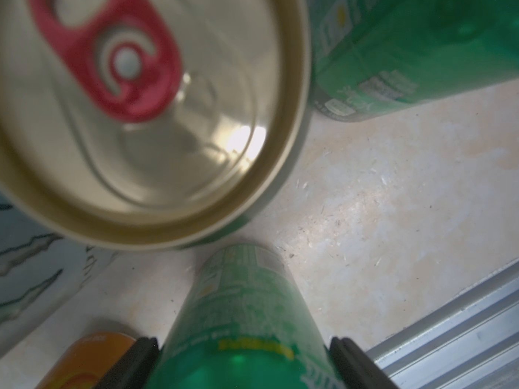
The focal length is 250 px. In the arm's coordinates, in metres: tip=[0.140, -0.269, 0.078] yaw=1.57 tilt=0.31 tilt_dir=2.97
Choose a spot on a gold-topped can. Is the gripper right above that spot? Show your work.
Gold-topped can: pixel (119, 103)
Going straight down, the gripper lands at: (231, 268)
Error right in the image ≈ -0.020 m
Error up in the image ≈ 0.073 m
Image right, in the arm's axes = (cos(yaw), sin(yaw)) = (cos(1.57), sin(1.57)) = (0.001, 1.000)
Image up, in the arm's axes = (-sin(yaw), cos(yaw)) = (-1.000, 0.001)
Move = error right × image right + error up × image up = -0.020 × (0.001, 1.000) + 0.073 × (-1.000, 0.001) = (-0.073, -0.020) m
Goal = tip + move = (0.140, -0.269) + (-0.073, -0.020) = (0.067, -0.289) m
Length of the move = √((-0.073)² + (-0.020)²) = 0.076 m
Lined up (within 0.02 m)? 0.076 ≥ 0.02, so no
